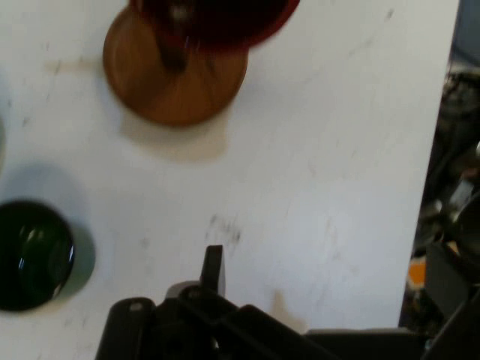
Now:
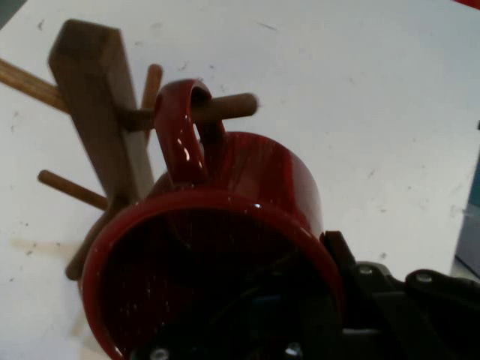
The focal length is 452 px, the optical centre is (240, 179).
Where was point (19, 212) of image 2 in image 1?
[38, 37]
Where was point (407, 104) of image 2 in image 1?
out of view
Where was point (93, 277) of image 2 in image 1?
moved
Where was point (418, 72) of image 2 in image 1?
out of view
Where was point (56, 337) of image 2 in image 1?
[102, 136]
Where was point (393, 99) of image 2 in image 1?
out of view
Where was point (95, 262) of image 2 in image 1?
moved
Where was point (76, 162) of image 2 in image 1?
out of view
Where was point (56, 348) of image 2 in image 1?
[104, 144]
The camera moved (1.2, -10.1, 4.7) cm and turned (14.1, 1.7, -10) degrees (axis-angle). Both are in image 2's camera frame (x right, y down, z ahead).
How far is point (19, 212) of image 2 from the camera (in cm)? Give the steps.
In image 1: (38, 37)
Lens distortion: small
With the camera's turn undone = (38, 37) rotated by (-14.1, -1.7, 10) degrees = (50, 119)
Disparity in y = 119 - 212 = -93 px
Pixels from centre = 119 - 179 = -60 px
Depth = (focal length · move down - pixels from centre · move ahead) / disparity = (452 · (-10.1) - (-60) · 4.7) / (-93) = (-4565.2 - (-282)) / (-93) = -4283.2 / (-93) = 46.1 cm
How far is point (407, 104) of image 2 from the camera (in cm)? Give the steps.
In image 1: out of view, so can't triangulate
Depth ≈ 56.1 cm
